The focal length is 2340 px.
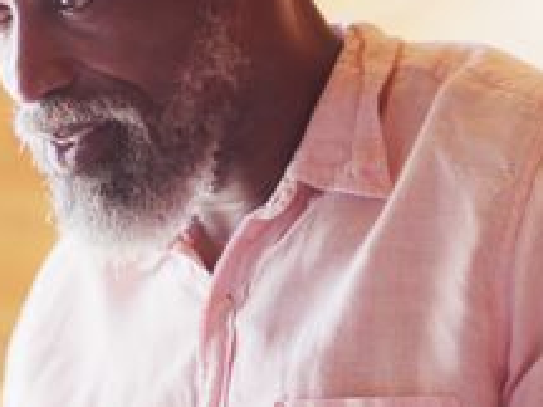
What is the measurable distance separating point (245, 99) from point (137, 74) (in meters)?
0.08

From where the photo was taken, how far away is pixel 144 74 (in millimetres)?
1733

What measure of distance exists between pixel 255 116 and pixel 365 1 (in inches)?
41.2

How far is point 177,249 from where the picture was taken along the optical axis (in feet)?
5.90

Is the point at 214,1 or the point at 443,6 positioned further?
the point at 443,6

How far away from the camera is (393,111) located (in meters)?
1.70

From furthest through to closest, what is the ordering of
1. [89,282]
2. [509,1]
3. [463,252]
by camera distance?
[509,1]
[89,282]
[463,252]

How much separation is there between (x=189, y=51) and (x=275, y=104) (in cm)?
8

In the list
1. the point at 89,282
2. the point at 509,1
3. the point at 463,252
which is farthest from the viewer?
the point at 509,1

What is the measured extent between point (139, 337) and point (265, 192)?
16 centimetres

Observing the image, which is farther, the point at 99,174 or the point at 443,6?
the point at 443,6

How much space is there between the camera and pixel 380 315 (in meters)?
1.61

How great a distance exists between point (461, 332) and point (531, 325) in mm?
55

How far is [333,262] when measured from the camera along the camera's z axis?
65.8 inches

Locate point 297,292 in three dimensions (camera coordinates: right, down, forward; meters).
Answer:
(0.02, 0.06, 1.68)

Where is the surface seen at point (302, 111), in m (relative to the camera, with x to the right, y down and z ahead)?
(0.02, -0.07, 1.75)

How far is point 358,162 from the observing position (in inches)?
65.5

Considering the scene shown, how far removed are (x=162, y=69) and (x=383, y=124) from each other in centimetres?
17

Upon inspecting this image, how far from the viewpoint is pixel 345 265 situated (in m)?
1.66

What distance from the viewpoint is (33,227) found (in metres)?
3.23

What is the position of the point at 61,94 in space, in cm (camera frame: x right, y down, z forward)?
(-15, -8, 172)

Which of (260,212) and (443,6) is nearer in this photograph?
(260,212)

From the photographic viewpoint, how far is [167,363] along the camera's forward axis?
1763 mm
